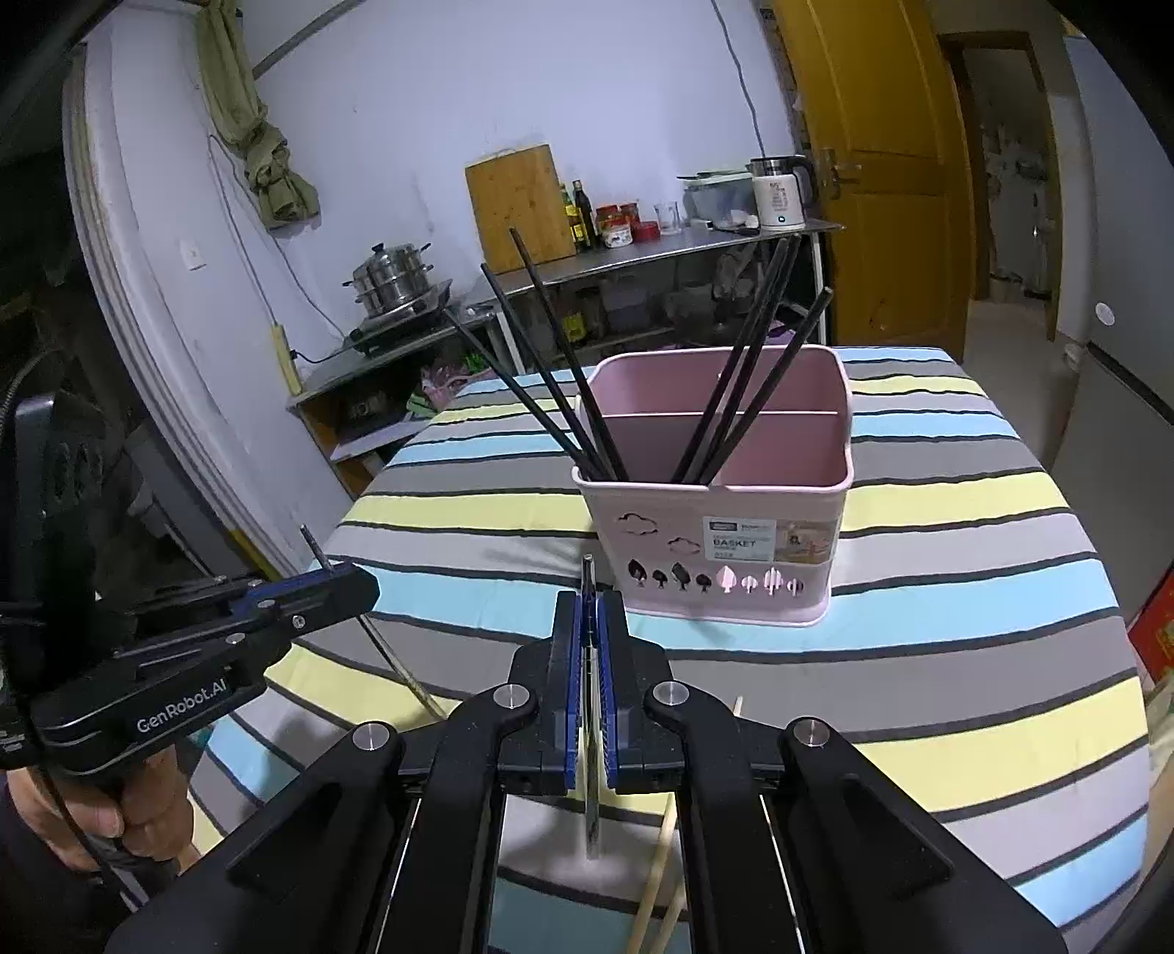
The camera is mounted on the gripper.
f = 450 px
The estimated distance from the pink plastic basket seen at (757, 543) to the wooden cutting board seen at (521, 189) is 155.2 centimetres.
